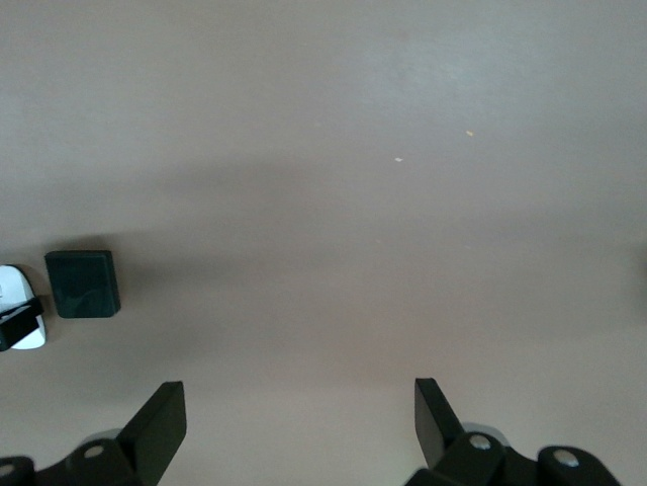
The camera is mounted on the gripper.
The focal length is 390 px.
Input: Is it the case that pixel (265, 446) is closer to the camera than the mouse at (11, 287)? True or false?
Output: false
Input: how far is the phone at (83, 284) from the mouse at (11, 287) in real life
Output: Taking depth into account, the mouse at (11, 287) and the phone at (83, 284) are 8.6 cm apart.
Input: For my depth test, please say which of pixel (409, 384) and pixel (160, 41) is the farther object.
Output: Of pixel (409, 384) and pixel (160, 41), the one sitting further away is pixel (409, 384).
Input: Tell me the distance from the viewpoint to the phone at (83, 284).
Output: The depth of the phone at (83, 284) is 46.3 cm.
